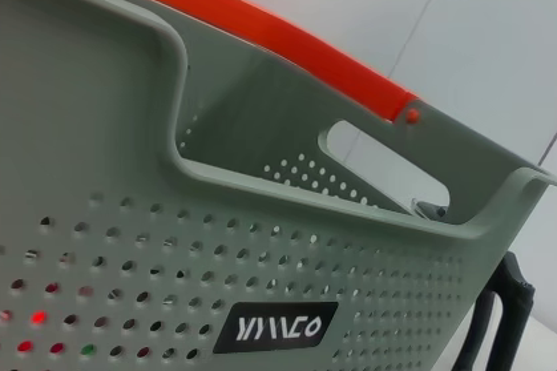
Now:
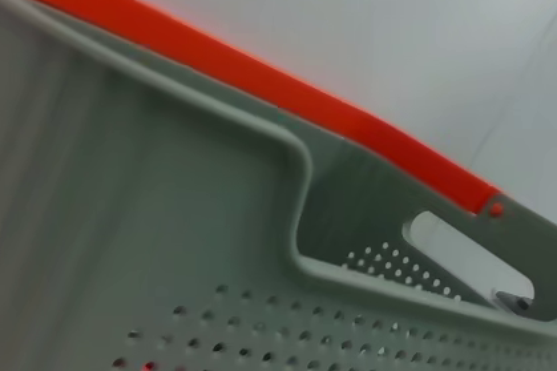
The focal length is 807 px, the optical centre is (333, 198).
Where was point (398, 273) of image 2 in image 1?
[314, 185]
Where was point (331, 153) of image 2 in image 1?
[241, 61]
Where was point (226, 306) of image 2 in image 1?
[103, 216]
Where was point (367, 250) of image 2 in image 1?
[283, 163]
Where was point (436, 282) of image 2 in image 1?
[353, 193]
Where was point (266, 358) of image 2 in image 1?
[154, 271]
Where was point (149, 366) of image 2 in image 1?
[18, 284]
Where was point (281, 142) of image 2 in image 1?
[150, 30]
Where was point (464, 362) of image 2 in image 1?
[373, 268]
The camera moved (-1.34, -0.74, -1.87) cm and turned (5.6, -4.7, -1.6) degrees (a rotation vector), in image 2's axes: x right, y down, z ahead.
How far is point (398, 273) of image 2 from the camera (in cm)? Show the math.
Same point in image 1: (314, 185)
Lens distortion: small
With the camera's turn undone = (314, 185) rotated by (-5.6, 4.7, 1.6) degrees = (380, 264)
Parallax in x = 380 − 398 = -18 px
Pixels from centre = 380 − 333 = 47 px
Depth = (focal length × move right − pixels from centre × move ahead) ÷ parallax = (807 × (-1.34) − 47 × (-1.87)) ÷ (-18) = (-1081.38 − (-87.89)) ÷ (-18) = -993.49 ÷ (-18) = 55.2 cm
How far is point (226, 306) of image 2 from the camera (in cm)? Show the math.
Same point in image 1: (103, 216)
Lens distortion: small
With the camera's turn undone = (103, 216) rotated by (-5.6, 4.7, 1.6) degrees = (170, 289)
Parallax in x = 170 − 226 = -56 px
Pixels from centre = 170 − 333 = -163 px
Depth = (focal length × move right − pixels from centre × move ahead) ÷ parallax = (807 × (-1.34) − (-163) × (-1.87)) ÷ (-56) = (-1081.38 − 304.81) ÷ (-56) = -1386.19 ÷ (-56) = 24.8 cm
